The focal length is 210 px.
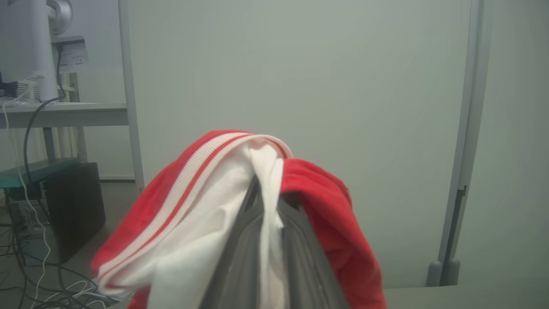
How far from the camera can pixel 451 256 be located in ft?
2.259

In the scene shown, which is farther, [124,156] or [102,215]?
[124,156]

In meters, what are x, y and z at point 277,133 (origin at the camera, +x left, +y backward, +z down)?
(-0.012, -0.604, -0.086)

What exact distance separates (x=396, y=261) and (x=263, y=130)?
605 mm

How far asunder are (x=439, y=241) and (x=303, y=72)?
2.281 feet

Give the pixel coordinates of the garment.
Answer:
(193, 206)

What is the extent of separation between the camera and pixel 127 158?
2358 millimetres

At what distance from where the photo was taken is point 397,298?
0.381 metres

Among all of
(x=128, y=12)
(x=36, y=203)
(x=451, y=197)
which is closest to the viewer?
(x=128, y=12)

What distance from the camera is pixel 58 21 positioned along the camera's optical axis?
0.679m

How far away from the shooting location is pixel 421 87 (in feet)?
1.917

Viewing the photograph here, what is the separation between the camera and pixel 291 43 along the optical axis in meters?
0.561

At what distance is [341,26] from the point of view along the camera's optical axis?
0.552 m

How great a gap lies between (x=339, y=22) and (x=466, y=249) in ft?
2.732

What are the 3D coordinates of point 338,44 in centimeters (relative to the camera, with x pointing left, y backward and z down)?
(-17.5, -56.1, -32.0)

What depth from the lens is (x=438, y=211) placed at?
2.143 feet

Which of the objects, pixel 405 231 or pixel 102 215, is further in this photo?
pixel 102 215

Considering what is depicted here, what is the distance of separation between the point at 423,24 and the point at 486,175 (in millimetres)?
501
